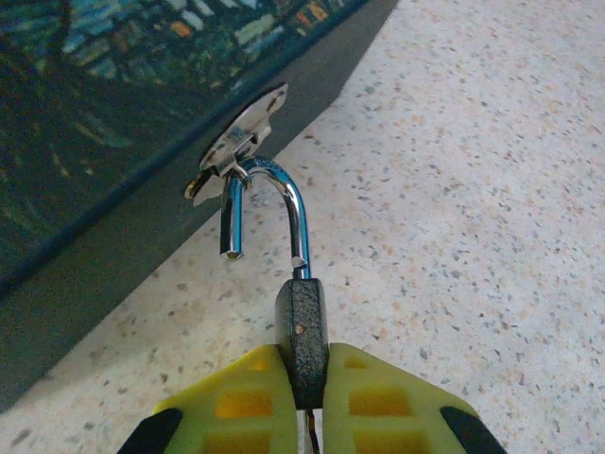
* **range to point 489,93:** 183 mm.
* **point 581,351 depth (from camera):** 157 mm.
* **point 489,93 ↔ point 320,357 distance:** 166 mm.
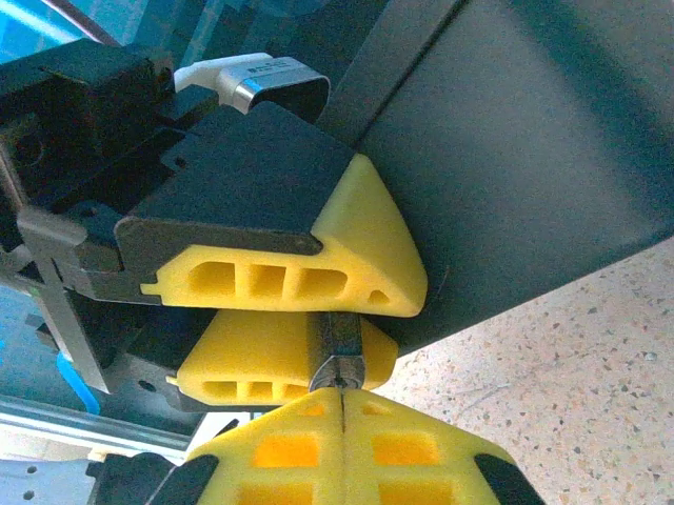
* **range to point 579,244:** 83 mm.
* **point 178,271 depth (from camera):** 84 mm.
* **point 509,460 ↔ point 178,271 distance:** 69 mm.
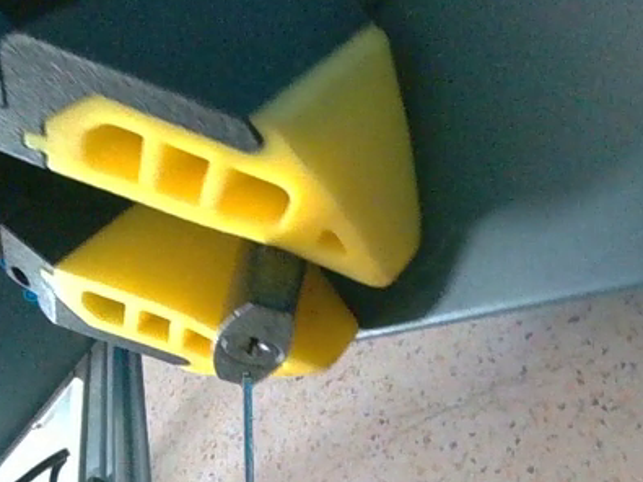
* **range to point 406,139:** 116 mm.
* **point 103,406 depth (from camera):** 541 mm.
* **point 425,430 ↔ point 406,139 distance:** 190 mm.
